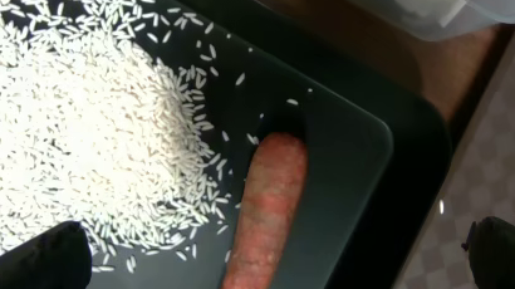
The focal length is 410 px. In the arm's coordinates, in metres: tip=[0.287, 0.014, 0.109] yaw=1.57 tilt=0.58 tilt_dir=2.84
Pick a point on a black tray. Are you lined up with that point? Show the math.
Black tray: pixel (378, 146)
Spot straight below the gripper: (231, 183)
Error right in the picture ≈ 0.079 m
Error up in the picture ≈ 0.019 m
Picture right, in the arm's axes = (cos(yaw), sin(yaw)) = (cos(1.57), sin(1.57)) = (0.001, 1.000)
Picture up, in the arm's axes = (-sin(yaw), cos(yaw)) = (-1.000, 0.001)
Move = error right · picture right + error up · picture up = 0.079 · (0.001, 1.000) + 0.019 · (-1.000, 0.001) = (-0.019, 0.079) m
Target = tip + move = (0.287, 0.014) + (-0.019, 0.079) = (0.268, 0.093) m
Length of the move = √((-0.019)² + 0.079²) = 0.081 m
Lined up (within 0.02 m)? 0.081 ≥ 0.02, so no
